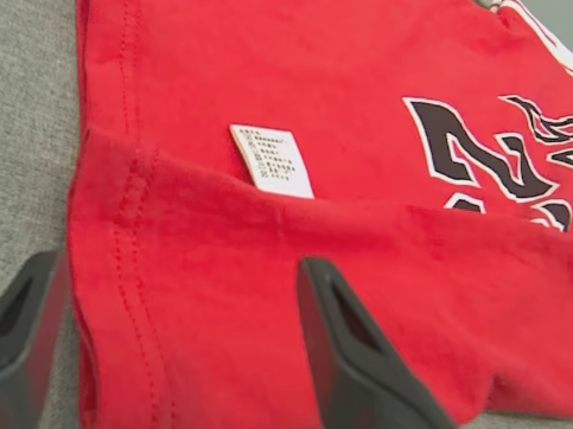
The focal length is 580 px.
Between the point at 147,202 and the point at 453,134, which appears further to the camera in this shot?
the point at 453,134

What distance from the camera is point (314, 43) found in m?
0.24

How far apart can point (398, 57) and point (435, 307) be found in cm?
12.4

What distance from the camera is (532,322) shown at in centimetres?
22.4

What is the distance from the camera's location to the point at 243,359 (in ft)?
0.48

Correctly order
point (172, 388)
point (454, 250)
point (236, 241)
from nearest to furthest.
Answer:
point (172, 388)
point (236, 241)
point (454, 250)

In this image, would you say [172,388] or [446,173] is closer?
[172,388]

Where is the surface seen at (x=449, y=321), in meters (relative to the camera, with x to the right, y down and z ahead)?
(0.050, 0.034, 0.195)

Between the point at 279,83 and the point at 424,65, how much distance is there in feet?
0.32

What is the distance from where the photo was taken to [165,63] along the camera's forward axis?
0.596ft

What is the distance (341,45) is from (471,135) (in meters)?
0.07

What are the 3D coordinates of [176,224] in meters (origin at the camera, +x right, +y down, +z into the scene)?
(-0.029, 0.002, 0.153)

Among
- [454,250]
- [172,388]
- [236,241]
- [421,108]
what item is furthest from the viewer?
[421,108]

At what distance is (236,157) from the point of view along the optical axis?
18.1 cm

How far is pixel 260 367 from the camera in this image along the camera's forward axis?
0.483ft

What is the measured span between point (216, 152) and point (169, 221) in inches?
1.33

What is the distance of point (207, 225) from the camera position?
0.518 ft

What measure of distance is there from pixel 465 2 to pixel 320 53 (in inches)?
5.82

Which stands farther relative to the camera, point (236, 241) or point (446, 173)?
point (446, 173)

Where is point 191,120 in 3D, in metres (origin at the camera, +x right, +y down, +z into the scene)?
(-0.029, -0.029, 0.177)

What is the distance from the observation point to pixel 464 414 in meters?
0.18

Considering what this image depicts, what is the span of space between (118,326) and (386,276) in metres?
0.09

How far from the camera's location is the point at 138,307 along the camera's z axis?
135 mm
